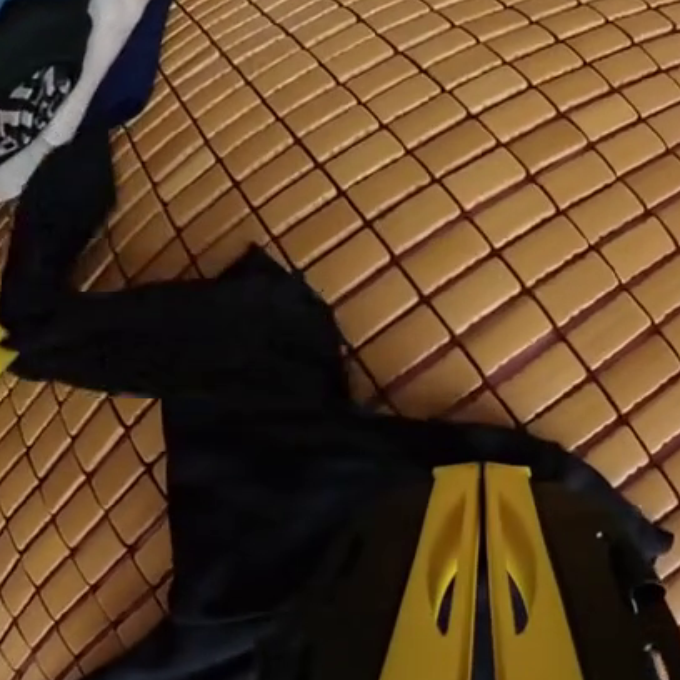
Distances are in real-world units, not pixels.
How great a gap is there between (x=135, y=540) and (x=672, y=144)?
1.076 ft

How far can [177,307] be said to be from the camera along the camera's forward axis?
0.727 feet

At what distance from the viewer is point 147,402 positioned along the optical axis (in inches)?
8.88

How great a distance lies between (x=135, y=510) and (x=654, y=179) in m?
0.29

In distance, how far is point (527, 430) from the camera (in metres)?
0.17

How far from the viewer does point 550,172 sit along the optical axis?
0.20 metres

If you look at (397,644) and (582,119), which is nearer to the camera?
(397,644)

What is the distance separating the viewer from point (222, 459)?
197 mm

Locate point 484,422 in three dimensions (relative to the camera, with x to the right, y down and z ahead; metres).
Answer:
(0.056, 0.032, 0.176)

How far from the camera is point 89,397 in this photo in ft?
0.79

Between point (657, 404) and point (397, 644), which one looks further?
point (657, 404)

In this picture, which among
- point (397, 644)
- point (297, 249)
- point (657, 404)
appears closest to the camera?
point (397, 644)

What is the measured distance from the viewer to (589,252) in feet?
0.61

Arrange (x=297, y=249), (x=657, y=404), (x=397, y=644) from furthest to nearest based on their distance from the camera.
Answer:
(x=297, y=249) → (x=657, y=404) → (x=397, y=644)

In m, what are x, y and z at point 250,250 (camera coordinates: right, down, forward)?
(-0.042, -0.042, 0.225)

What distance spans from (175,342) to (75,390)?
0.252ft

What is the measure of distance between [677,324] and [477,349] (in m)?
0.09

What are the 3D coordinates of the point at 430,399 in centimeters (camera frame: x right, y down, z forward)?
(3.6, 2.3, 18.4)

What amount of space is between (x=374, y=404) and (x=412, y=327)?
35 millimetres

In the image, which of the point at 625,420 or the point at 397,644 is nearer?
the point at 397,644

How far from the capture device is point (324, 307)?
0.679ft

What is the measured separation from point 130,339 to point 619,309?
0.727 feet

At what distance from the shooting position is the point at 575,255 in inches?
7.35
